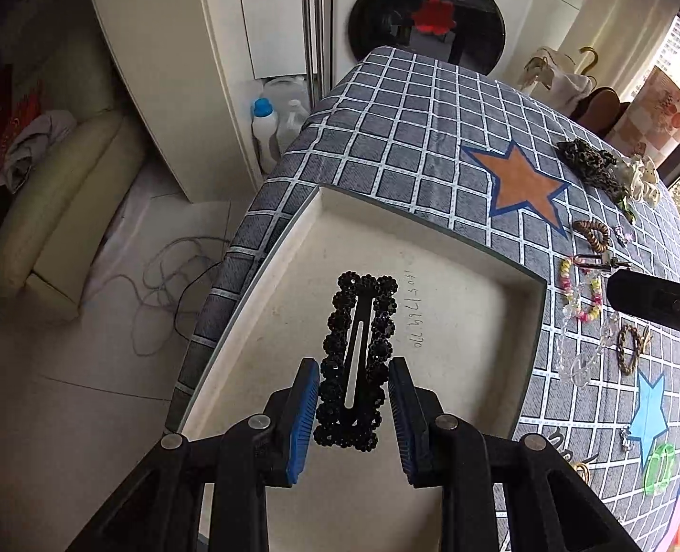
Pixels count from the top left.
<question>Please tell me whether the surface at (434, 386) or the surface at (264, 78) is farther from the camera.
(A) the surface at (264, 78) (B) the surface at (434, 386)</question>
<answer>A</answer>
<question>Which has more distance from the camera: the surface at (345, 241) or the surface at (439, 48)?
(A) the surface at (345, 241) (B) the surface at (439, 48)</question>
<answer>B</answer>
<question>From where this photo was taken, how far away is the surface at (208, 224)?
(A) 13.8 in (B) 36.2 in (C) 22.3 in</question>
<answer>B</answer>
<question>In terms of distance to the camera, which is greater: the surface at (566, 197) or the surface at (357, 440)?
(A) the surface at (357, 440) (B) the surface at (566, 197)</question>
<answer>B</answer>
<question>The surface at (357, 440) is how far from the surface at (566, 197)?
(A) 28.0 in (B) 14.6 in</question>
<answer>B</answer>
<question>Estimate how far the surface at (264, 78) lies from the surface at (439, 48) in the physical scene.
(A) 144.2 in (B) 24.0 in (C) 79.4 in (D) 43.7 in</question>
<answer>B</answer>
